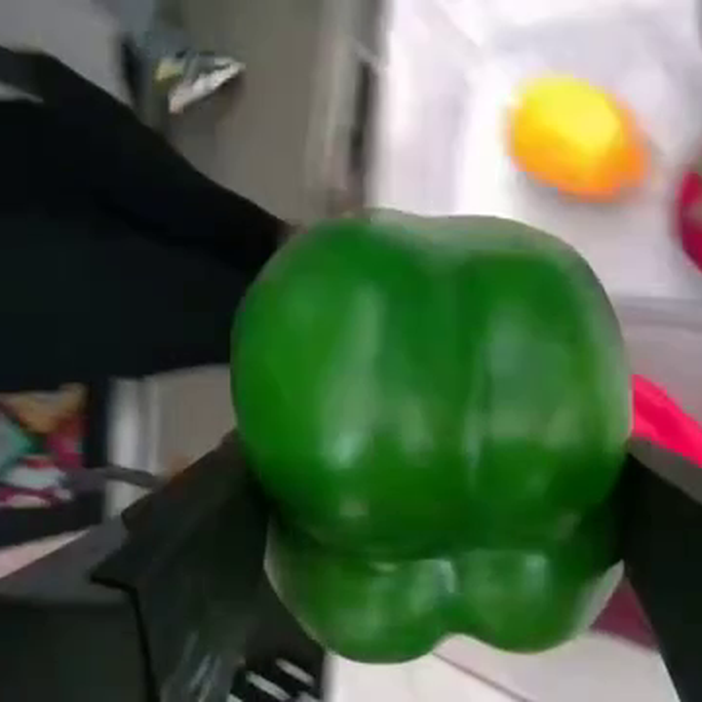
**Question:** Determine the physical width of the green bell pepper @ column 433, row 377. Answer in a sentence.
**Answer:** To grasp the green bell pepper @ column 433, row 377, the gripper must open about 5.5 cm.

